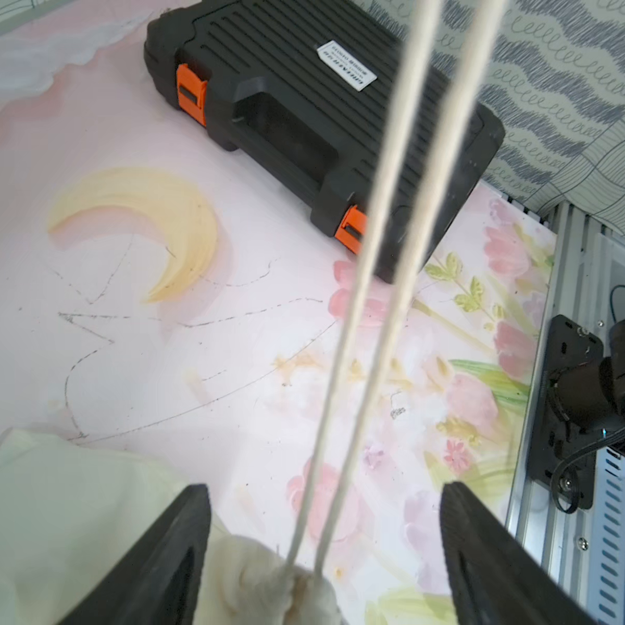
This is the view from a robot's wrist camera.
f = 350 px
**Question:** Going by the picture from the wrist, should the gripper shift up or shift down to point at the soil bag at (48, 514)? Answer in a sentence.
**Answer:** To face the soil bag at (48, 514) head-on, the arm should shift in its camera frame down.

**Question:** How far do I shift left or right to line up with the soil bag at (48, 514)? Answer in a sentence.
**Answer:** To line the gripper up with the soil bag at (48, 514), it needs to move 0.197 meters left.

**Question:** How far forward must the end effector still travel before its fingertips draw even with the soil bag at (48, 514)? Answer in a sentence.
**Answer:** Ignoring sideways offset, the soil bag at (48, 514) is ahead of the fingertips along the gripper's axis by 0.097 meters.

